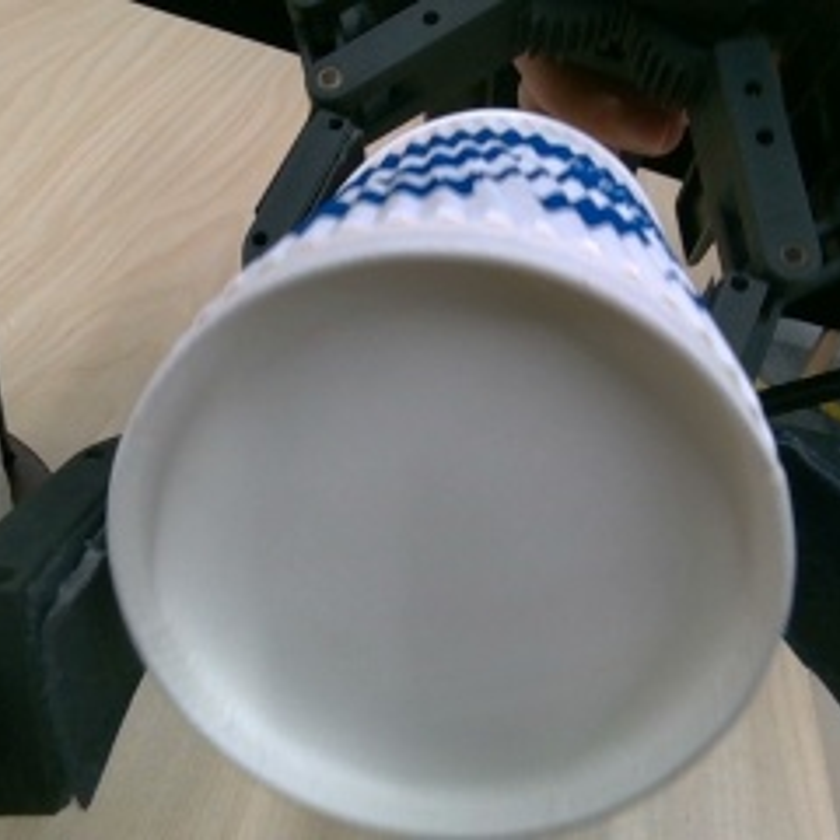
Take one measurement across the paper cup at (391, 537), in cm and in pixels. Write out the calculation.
Real span: about 5.8 cm
Opposite edges: (152, 671), (727, 351)
Span in pixels = sqrt((727 - 152)^2 + (671 - 351)^2) = 658 px
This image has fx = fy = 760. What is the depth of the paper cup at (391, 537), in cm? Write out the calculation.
Depth = focal length * real span / span in pixels = 760 * 5.8 / 658 = 6.7 cm
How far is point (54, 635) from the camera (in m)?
0.065
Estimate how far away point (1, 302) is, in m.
0.263
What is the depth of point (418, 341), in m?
0.058
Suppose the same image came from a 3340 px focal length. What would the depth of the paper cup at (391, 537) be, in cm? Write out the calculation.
Depth = focal length * real span / span in pixels = 3340 * 5.8 / 658 = 29.4 cm
